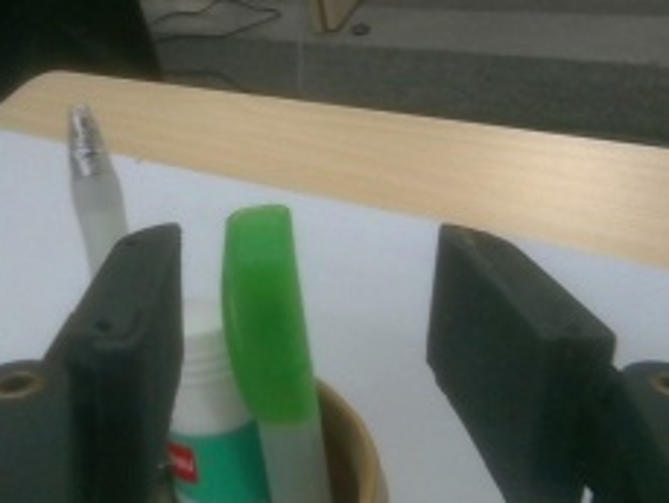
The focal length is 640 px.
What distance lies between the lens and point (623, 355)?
0.796ft

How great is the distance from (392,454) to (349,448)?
0.261 feet

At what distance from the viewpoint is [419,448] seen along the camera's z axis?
227mm

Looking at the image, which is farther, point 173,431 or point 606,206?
point 606,206

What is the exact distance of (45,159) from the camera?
0.377 metres

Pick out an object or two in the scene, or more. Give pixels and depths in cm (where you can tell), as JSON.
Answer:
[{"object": "thin pen", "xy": [97, 194]}, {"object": "green marker", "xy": [270, 331], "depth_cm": 12.5}, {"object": "white bottle", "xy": [217, 463], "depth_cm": 14.7}]

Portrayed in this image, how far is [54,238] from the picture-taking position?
32.6 centimetres

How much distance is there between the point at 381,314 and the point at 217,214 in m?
0.106

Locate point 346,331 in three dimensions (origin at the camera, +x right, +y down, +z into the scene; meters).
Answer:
(0.004, 0.033, 0.263)

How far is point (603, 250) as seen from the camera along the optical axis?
0.988 feet

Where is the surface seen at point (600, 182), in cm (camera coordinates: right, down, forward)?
(12.9, -3.4, 33.0)

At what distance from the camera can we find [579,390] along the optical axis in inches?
3.00

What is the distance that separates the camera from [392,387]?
24.4 cm

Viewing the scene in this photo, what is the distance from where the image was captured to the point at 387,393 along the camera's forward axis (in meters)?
0.242

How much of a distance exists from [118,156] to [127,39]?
1032 mm

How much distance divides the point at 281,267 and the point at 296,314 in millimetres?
10

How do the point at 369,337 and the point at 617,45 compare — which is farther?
the point at 617,45

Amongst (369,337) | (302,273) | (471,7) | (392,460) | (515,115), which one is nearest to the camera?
(392,460)
